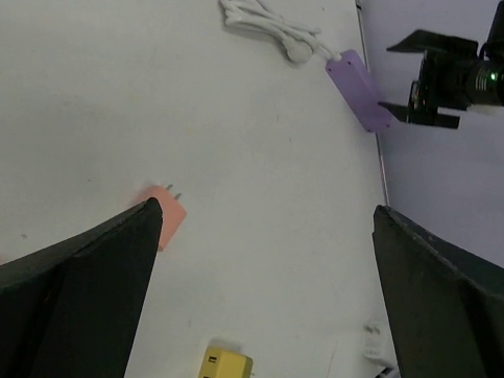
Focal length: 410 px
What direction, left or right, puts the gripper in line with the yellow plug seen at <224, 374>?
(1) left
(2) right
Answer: (1)
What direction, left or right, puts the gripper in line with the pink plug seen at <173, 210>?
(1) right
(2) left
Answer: (2)
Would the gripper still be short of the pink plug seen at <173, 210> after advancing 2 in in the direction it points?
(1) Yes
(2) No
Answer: (1)
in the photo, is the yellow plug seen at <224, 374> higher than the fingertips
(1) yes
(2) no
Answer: (2)
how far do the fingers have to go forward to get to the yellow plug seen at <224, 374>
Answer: 0.9 cm
